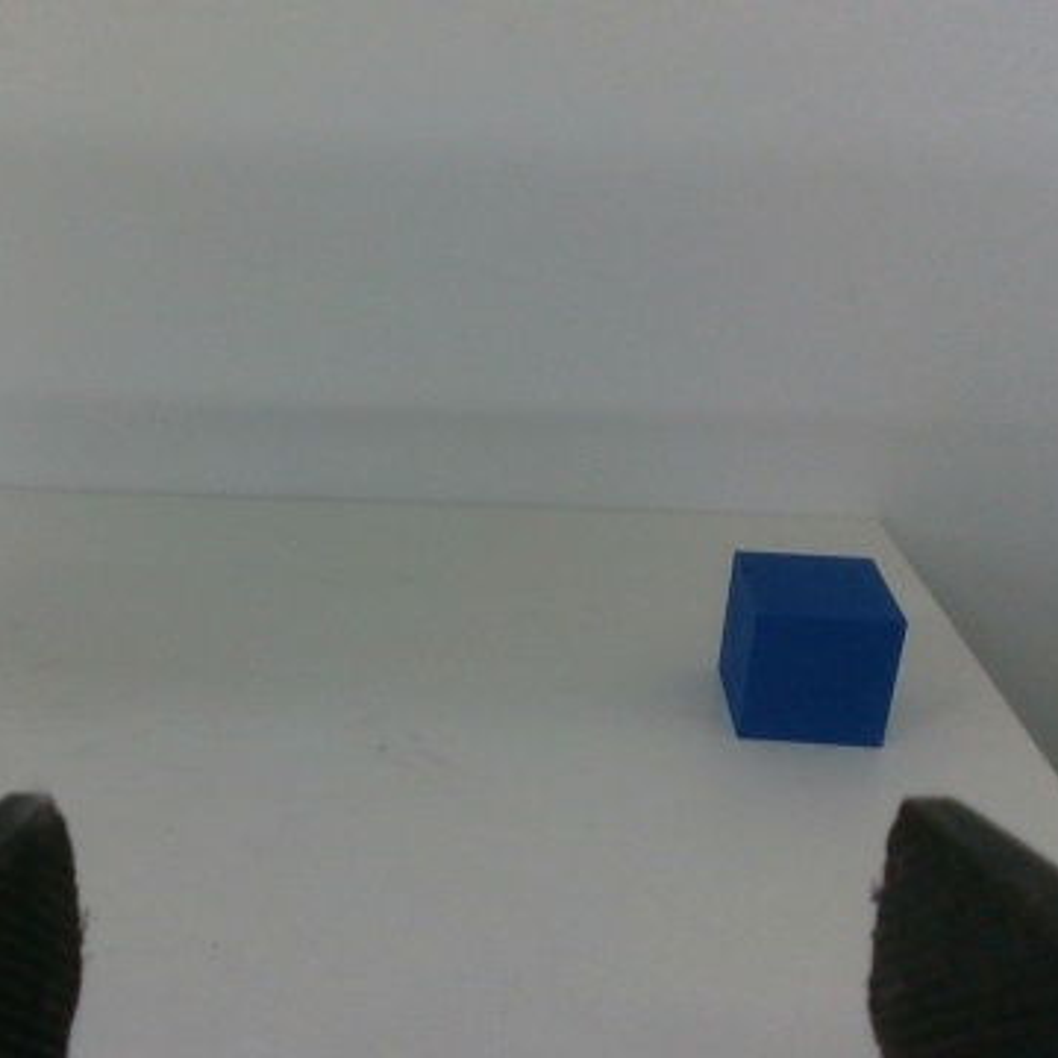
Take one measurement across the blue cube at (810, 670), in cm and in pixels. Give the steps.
True span ≈ 7.1 cm
Edges: (806, 742), (817, 557)
Span in pixels = sqrt((817 - 806)^2 + (742 - 557)^2) = 185 px
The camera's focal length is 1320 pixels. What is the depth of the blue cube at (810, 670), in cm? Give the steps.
Distance = focal length * true span / span in pixels = 1320 * 7.1 / 185 = 50.7 cm
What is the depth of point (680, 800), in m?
0.448
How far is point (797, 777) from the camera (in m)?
0.463
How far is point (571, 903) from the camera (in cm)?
39.7
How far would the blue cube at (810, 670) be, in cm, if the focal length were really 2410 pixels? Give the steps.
Distance = focal length * true span / span in pixels = 2410 * 7.1 / 185 = 92.5 cm
